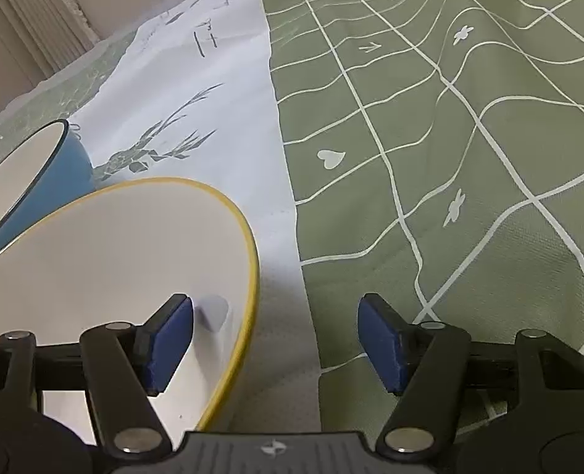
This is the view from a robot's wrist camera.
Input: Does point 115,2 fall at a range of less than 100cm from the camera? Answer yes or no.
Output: No
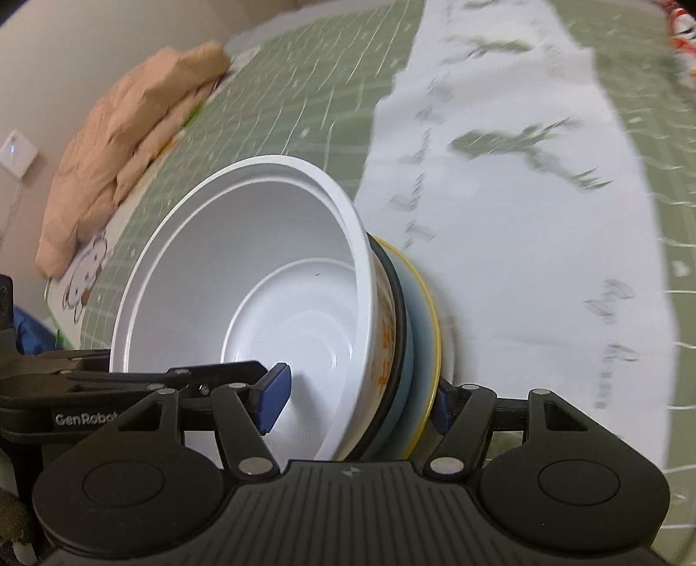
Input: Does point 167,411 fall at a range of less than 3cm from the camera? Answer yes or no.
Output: No
